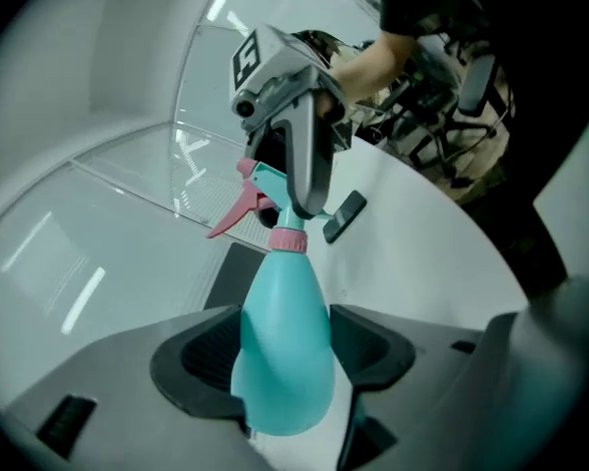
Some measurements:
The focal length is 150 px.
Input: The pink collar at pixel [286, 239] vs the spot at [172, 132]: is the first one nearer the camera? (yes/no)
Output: Yes.
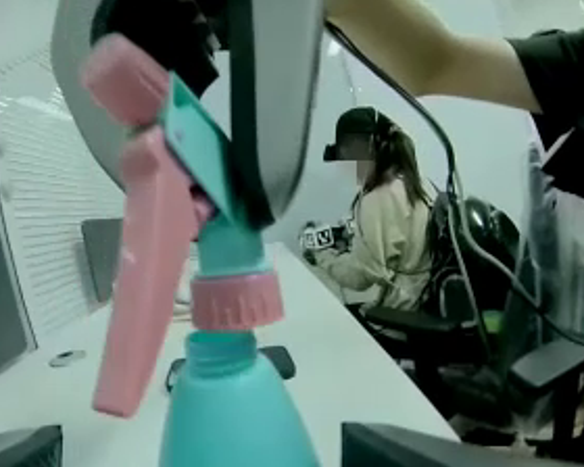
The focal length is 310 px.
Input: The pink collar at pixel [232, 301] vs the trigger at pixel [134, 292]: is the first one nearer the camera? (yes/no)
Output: No.
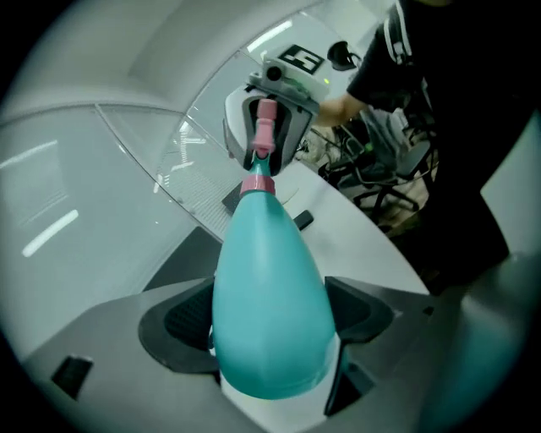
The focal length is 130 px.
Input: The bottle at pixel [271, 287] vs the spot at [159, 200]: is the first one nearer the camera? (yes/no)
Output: Yes.
